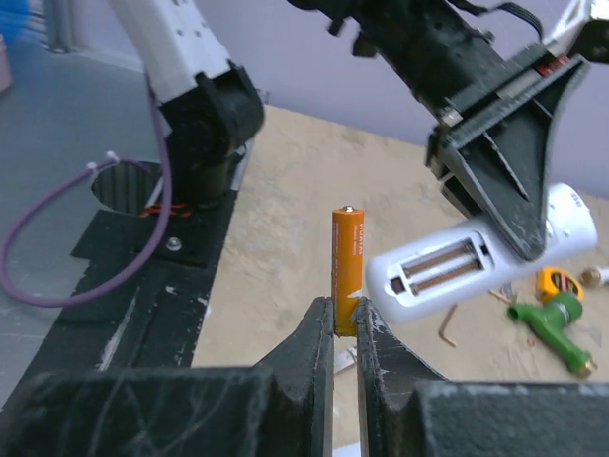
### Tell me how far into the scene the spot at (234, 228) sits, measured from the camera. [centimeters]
about 48 cm

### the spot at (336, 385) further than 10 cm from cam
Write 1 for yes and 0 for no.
0

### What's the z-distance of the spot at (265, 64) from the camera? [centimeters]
about 69 cm

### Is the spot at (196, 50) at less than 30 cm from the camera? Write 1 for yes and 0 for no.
0

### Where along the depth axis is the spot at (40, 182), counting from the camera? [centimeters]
about 47 cm

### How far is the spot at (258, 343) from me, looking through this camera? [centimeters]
about 38 cm

